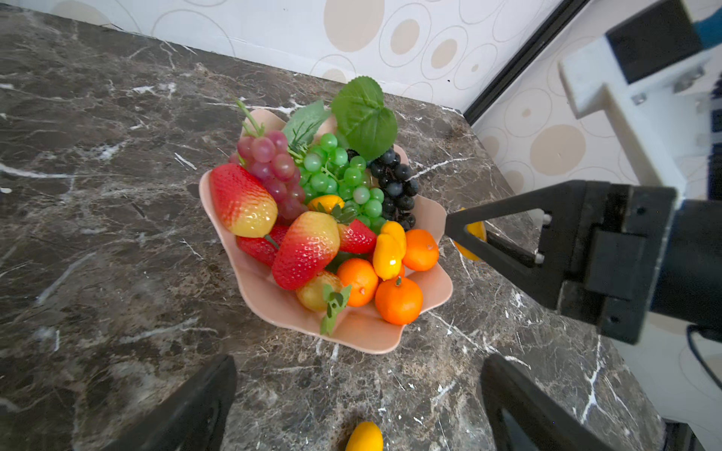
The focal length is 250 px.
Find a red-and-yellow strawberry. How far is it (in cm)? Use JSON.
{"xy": [309, 248], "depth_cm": 18.1}
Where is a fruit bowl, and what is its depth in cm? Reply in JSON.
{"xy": [362, 331], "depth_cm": 20.7}
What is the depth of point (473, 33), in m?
0.517
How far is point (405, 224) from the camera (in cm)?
28.7
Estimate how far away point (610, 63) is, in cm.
13.0
